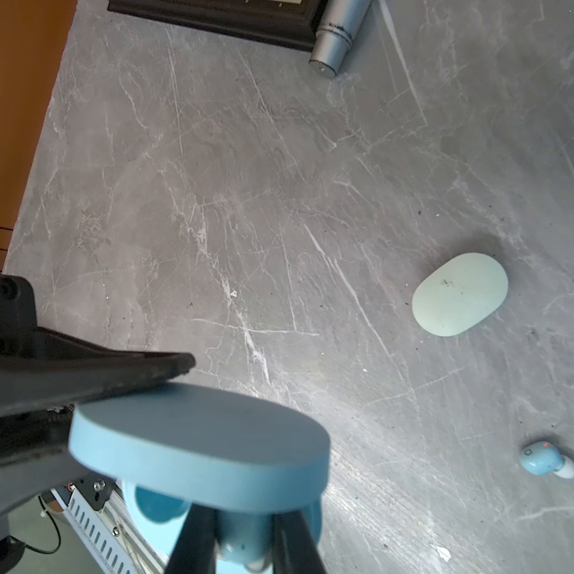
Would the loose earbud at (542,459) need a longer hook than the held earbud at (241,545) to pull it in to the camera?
yes

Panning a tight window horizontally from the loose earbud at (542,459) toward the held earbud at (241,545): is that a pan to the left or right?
left

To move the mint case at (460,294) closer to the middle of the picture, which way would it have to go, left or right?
left

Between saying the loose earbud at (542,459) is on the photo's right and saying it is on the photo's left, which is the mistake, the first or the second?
the second

